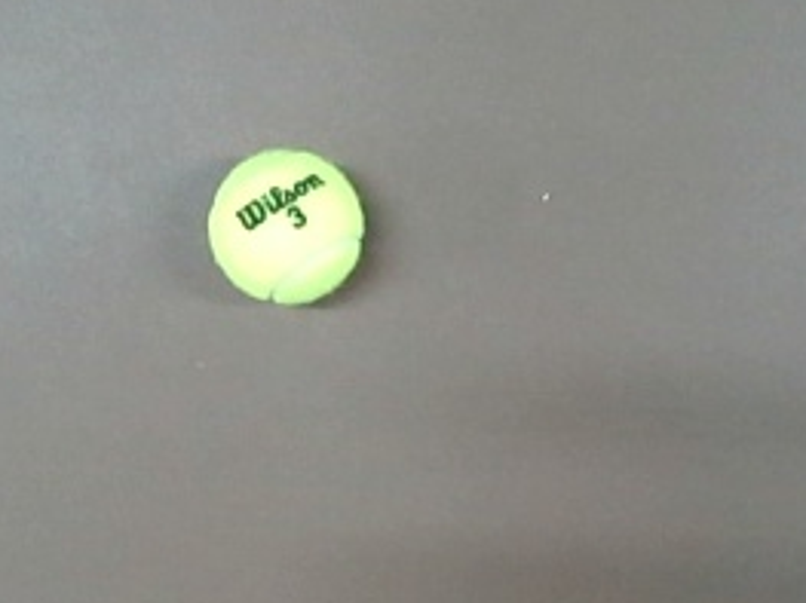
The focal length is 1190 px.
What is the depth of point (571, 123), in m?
0.560
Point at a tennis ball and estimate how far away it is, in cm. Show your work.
Location: (283, 228)
Edges: (209, 228), (363, 228)
Size in pixels = 363 - 209 = 154 px
Physical size ≈ 6.7 cm
Depth = focal length × physical size / size in pixels = 1190 × 6.7 / 154 = 51.8 cm
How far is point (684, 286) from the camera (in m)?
0.572
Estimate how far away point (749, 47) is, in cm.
55.5
